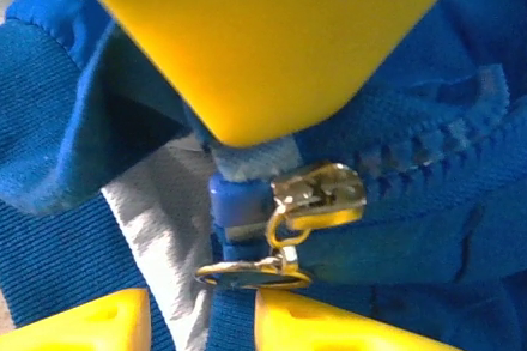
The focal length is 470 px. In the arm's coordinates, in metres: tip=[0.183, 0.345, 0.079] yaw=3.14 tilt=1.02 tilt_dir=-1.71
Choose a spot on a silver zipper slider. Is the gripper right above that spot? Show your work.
Silver zipper slider: pixel (320, 189)
Where the gripper would land: (202, 313)
Error right in the image ~ 0.006 m
Error up in the image ~ 0.007 m
Image right, in the arm's axes = (cos(yaw), sin(yaw)) = (cos(3.14), sin(3.14)) = (-1.000, 0.002)
Image up, in the arm's axes = (-sin(yaw), cos(yaw)) = (-0.002, -1.000)
Move = error right * image right + error up * image up = 0.006 * (-1.000, 0.002) + 0.007 * (-0.002, -1.000) = (-0.006, -0.007) m
New position = tip + move = (0.183, 0.345) + (-0.006, -0.007) = (0.177, 0.338) m
Distance to move = sqrt((-0.006)**2 + (-0.007)**2) = 0.009 m
Lined up (within 0.02 m)? 0.009 < 0.02, so yes
